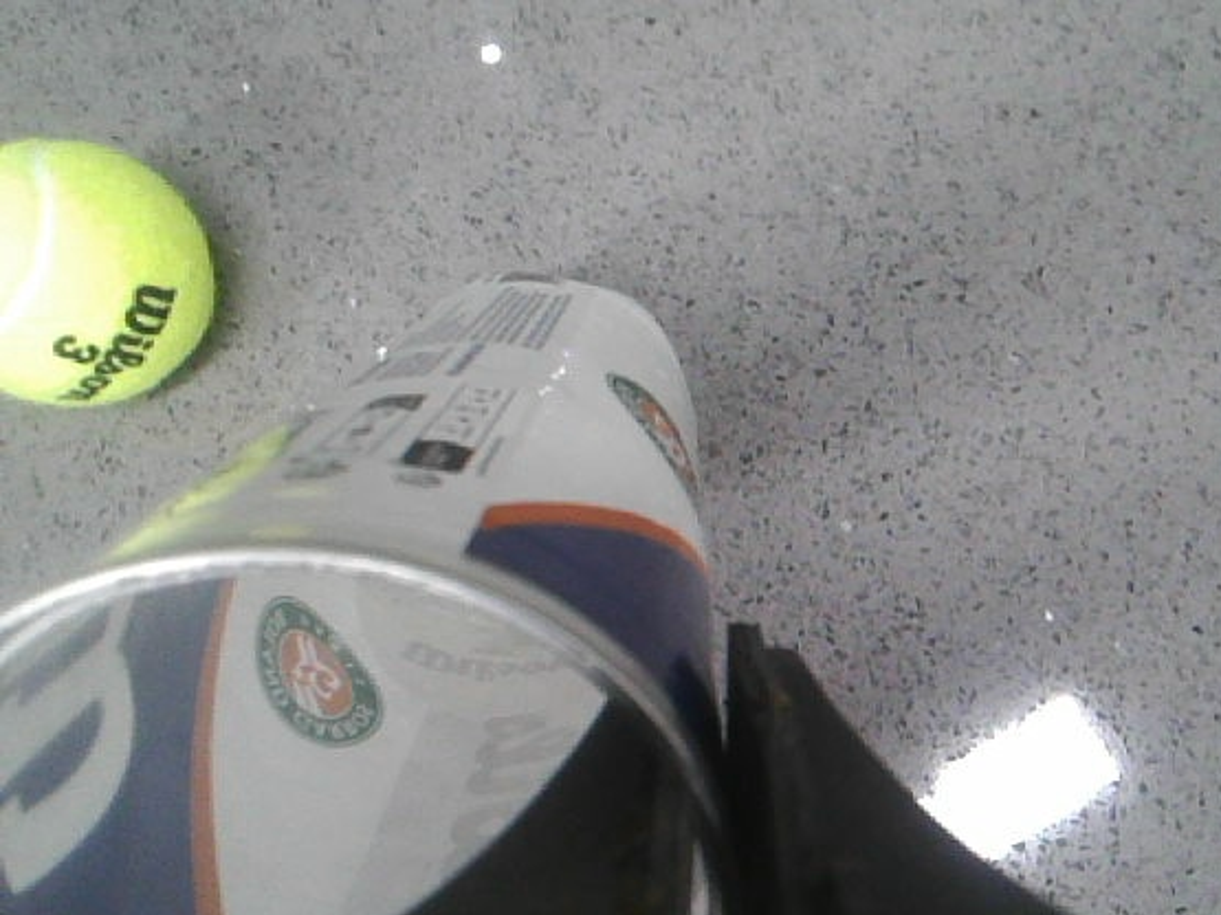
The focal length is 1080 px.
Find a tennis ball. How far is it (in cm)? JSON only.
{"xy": [104, 254], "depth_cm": 26.1}
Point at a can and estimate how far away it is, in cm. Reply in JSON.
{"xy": [359, 746], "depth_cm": 15.7}
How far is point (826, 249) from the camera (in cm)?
30.7
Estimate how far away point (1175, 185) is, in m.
0.304
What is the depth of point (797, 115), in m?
0.315
